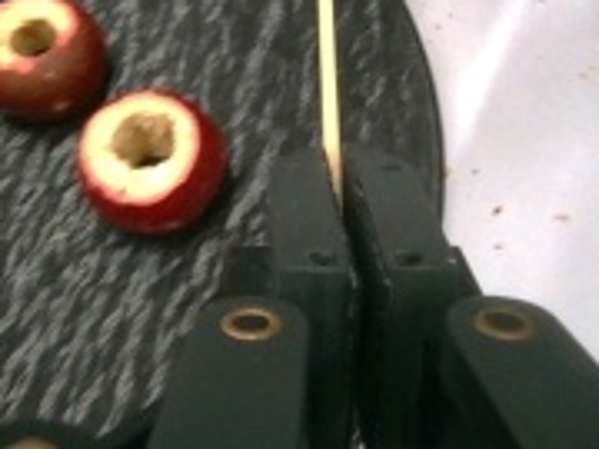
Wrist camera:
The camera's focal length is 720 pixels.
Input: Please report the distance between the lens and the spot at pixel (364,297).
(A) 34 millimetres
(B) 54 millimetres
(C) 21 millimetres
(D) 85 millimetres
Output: D
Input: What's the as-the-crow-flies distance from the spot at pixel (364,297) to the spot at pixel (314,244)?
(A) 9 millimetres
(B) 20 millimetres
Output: A
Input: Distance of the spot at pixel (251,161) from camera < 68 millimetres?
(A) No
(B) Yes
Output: A
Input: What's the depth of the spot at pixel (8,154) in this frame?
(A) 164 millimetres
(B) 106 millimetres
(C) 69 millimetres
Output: A
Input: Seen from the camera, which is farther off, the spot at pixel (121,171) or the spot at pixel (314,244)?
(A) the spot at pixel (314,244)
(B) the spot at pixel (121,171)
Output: B
